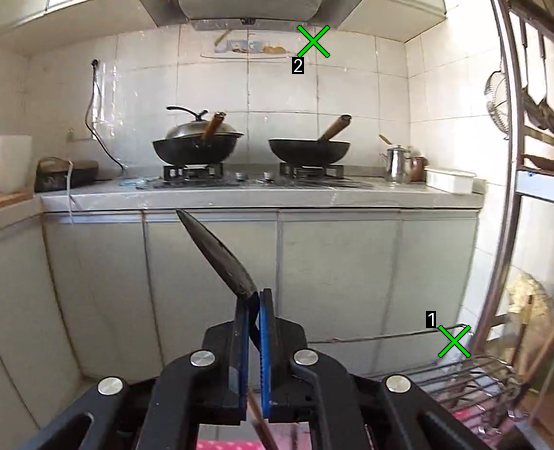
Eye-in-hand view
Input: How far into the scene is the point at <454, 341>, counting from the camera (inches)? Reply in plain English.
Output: The range from the camera to the point at <454, 341> is 42.3 in.
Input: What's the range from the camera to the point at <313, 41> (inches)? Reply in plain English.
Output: The camera sees the point at <313, 41> at a depth of 49.9 in.
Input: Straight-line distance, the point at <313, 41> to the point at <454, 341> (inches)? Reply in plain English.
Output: The vector from the point at <313, 41> to the point at <454, 341> has a length of 60.6 in.
